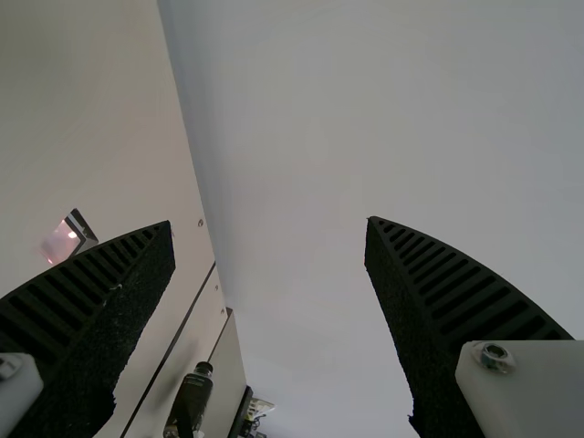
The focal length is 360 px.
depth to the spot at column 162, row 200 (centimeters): 50.2
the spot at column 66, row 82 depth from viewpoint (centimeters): 29.3
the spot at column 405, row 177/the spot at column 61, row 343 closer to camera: spot at column 61, row 343
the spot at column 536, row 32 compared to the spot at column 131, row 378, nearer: spot at column 536, row 32
